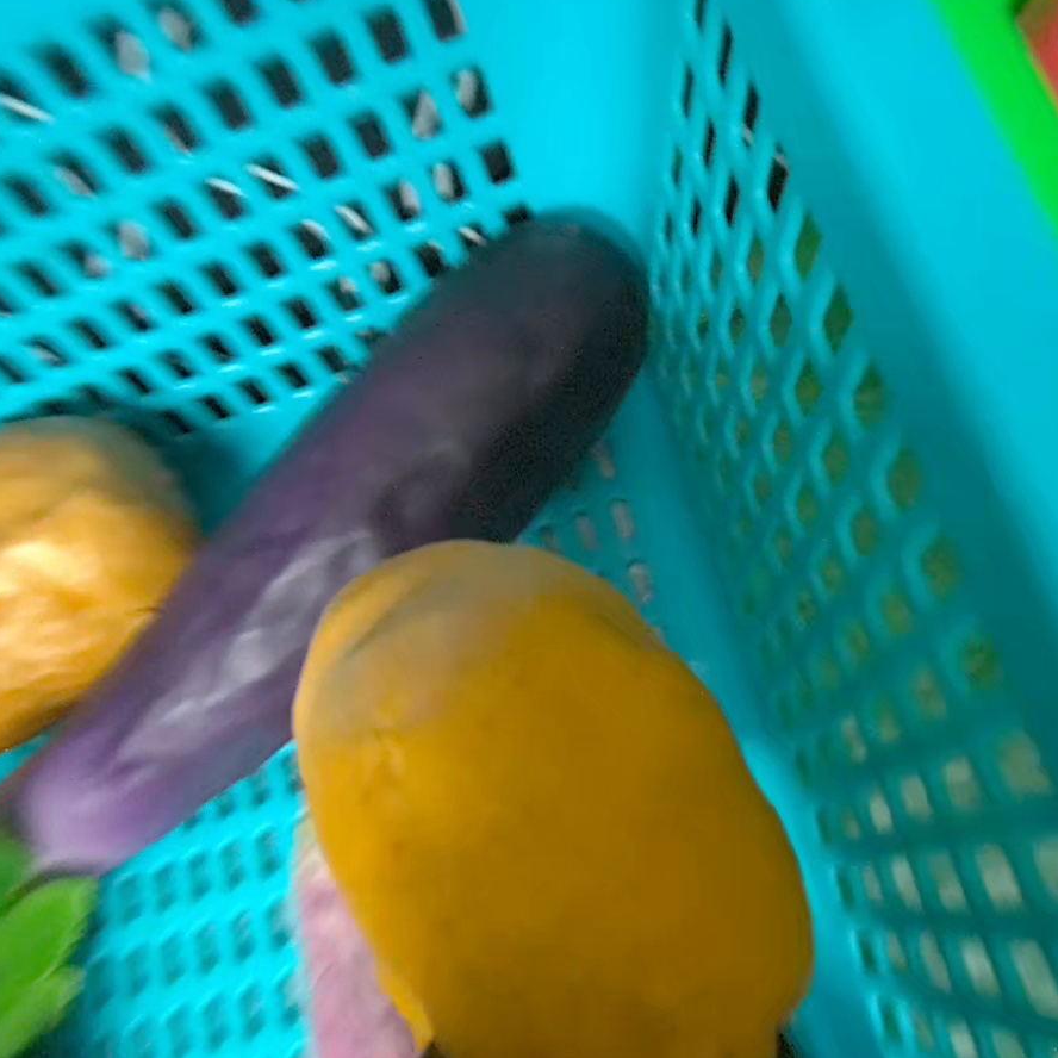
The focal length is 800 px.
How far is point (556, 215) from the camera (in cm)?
16.7
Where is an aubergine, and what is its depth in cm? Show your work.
Position in the image: (365, 509)
Opposite edges: (61, 868), (621, 245)
Size in pixels = √((621 - 61)² + (868 - 245)²) = 838 px
Physical size ≈ 16.7 cm
Distance from the camera = focal length · physical size / size in pixels = 800 · 16.7 / 838 = 15.9 cm
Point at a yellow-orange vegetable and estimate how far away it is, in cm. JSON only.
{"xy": [549, 854], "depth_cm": 8.0}
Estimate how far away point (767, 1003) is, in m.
0.085
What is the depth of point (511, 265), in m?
0.160
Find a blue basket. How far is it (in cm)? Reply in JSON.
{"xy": [1044, 548], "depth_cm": 7.2}
